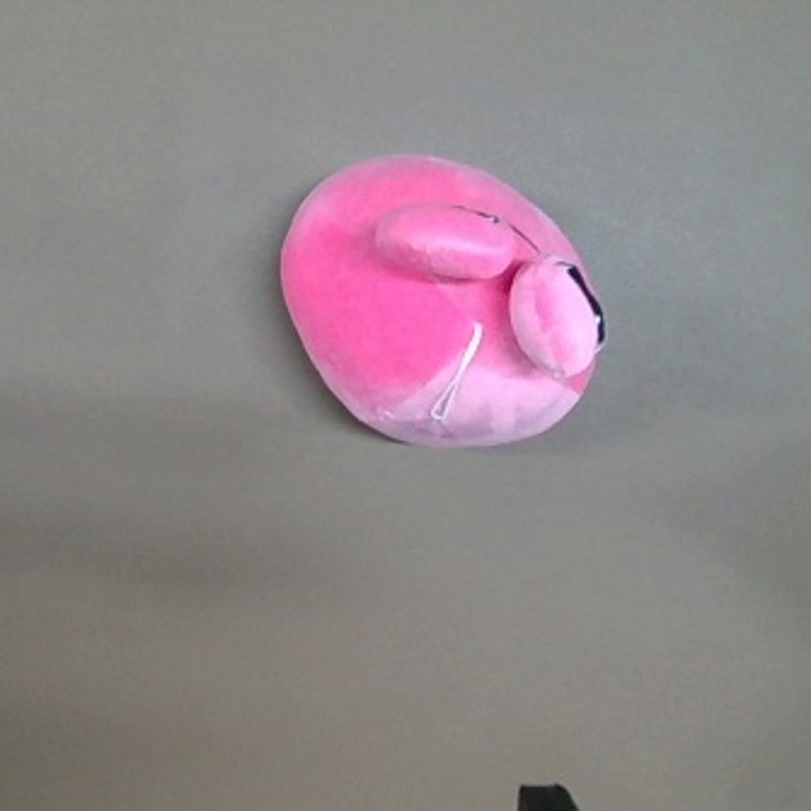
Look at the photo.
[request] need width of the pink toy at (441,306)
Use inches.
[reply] 6.2 in
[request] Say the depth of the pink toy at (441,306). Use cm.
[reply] 45.6 cm
